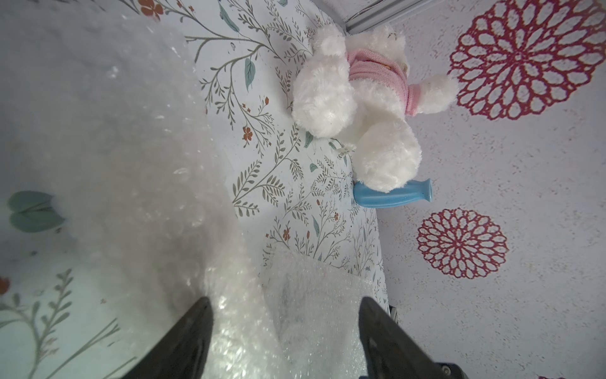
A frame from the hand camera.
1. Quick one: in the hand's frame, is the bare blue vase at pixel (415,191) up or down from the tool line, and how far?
down 3.2 inches
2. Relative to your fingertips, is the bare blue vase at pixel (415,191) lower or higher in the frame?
higher
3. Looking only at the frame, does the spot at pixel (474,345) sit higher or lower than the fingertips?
lower
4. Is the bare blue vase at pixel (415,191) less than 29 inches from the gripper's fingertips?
yes
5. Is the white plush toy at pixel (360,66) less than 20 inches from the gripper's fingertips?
yes
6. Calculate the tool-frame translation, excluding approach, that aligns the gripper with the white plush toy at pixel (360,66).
right 4.3 inches and up 3.8 inches
